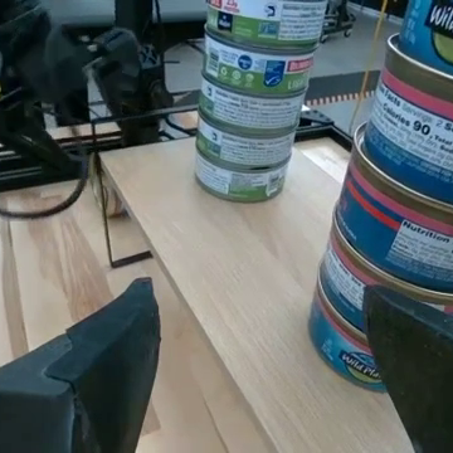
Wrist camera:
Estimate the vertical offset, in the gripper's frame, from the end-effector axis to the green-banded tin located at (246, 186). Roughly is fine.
down by 0.03 meters
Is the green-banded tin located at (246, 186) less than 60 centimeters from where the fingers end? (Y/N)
Y
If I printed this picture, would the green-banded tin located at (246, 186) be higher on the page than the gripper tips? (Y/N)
Y
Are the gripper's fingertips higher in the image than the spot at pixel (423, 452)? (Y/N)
Y
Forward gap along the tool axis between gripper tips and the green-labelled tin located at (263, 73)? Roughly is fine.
0.21 meters
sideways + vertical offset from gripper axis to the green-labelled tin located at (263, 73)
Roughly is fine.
right by 0.01 meters, up by 0.06 meters
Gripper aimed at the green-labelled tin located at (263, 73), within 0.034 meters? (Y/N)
N
